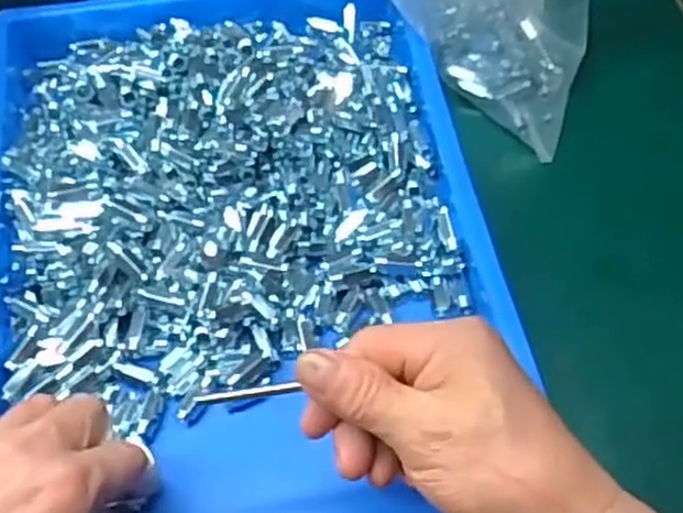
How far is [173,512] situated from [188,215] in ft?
0.57

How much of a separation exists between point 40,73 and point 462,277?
0.33m

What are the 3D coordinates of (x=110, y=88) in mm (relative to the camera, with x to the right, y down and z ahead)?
(-145, -106, 532)

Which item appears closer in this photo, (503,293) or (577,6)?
(503,293)

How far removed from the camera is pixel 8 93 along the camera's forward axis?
548mm

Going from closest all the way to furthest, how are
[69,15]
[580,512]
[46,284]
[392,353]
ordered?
[580,512] < [392,353] < [46,284] < [69,15]

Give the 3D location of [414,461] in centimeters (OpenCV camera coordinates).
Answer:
(2.9, 8.1, 31.3)

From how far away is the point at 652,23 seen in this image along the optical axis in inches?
23.96

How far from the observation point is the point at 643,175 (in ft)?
1.69

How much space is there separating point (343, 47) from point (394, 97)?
2.31 inches

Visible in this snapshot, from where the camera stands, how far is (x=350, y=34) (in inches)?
23.42

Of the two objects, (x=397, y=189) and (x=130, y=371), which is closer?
(x=130, y=371)

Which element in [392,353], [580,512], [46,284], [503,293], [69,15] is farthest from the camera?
[69,15]

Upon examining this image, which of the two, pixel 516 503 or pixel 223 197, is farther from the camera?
pixel 223 197

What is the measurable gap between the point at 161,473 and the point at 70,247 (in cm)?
13.8

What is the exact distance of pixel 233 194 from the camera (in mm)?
497

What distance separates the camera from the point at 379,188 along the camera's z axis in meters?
0.50

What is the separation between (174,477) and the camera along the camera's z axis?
422 millimetres

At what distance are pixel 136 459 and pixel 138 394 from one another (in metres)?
0.08

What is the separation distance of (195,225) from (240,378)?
4.29 inches

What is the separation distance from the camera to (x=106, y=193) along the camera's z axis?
49.0 centimetres

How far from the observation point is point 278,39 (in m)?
0.58

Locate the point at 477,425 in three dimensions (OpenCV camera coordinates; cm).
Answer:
(5.2, 6.4, 30.3)
